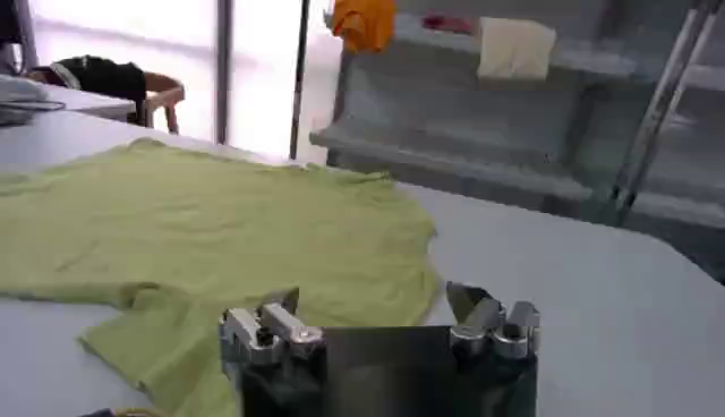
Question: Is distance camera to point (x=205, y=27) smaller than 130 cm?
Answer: No

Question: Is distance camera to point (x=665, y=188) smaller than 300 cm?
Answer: Yes

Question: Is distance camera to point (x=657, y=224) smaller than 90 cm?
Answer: No

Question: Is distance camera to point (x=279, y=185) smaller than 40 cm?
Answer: No

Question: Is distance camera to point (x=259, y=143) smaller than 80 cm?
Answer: No

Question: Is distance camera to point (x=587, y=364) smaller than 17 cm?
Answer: No

